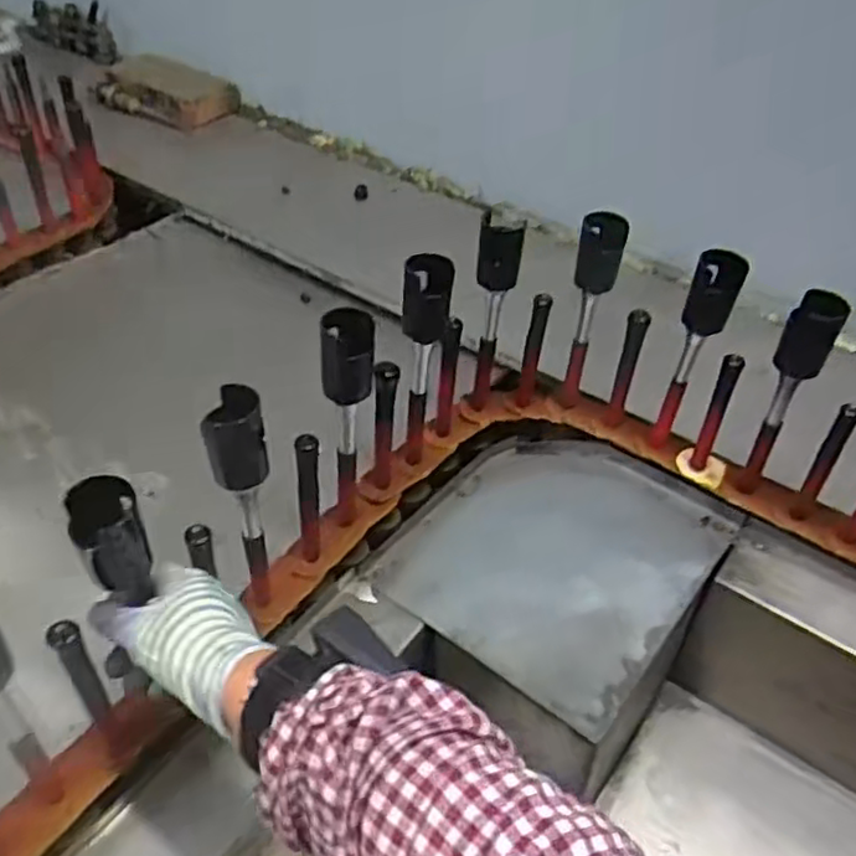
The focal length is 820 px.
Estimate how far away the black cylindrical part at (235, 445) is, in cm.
56.7
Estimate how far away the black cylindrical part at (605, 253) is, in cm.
78.7
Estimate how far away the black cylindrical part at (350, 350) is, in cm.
64.4
